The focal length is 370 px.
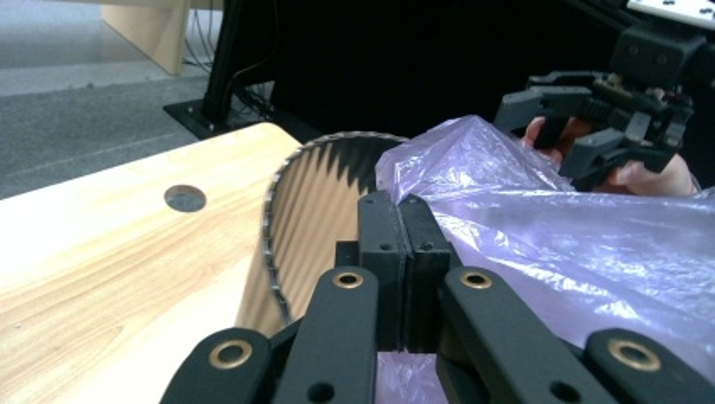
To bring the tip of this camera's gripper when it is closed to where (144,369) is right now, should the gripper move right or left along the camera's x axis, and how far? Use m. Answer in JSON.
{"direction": "left", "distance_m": 0.191}

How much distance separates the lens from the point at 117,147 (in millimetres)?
1350

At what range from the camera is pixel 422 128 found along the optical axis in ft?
4.24

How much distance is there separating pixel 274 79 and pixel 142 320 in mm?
1505

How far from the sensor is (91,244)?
0.37 meters

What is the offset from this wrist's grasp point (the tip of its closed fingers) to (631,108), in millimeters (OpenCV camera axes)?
(179, -72, 135)

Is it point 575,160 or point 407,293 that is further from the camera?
point 575,160

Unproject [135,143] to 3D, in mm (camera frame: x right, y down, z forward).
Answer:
(-853, -225, 1399)

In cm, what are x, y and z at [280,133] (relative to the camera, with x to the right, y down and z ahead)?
(-13.7, -12.2, 65.5)

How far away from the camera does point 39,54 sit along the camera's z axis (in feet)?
5.08

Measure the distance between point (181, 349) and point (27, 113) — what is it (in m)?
1.46

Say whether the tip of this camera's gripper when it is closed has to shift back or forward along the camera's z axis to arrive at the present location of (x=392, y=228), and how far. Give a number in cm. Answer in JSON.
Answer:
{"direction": "back", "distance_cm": 2.7}

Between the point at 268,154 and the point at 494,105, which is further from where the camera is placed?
the point at 494,105

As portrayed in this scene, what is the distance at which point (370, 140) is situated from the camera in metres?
0.23

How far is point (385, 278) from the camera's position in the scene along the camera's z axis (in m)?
0.08

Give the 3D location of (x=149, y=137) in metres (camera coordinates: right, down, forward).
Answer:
(-0.834, -0.261, 1.458)

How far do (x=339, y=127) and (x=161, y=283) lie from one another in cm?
119.7

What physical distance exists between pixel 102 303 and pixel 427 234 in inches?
14.28

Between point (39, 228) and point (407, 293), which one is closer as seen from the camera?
point (407, 293)

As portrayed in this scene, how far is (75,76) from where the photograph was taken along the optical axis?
153.9 centimetres

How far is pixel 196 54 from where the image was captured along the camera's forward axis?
197.1 cm

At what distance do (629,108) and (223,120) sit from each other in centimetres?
166.4

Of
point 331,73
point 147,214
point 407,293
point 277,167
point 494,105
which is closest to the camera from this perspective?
point 407,293

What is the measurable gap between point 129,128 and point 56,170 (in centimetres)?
33.9

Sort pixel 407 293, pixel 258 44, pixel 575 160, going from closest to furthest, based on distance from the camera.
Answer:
pixel 407 293 → pixel 575 160 → pixel 258 44

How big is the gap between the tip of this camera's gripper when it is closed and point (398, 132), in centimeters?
127.2

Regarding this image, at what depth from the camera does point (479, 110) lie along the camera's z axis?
3.833 feet
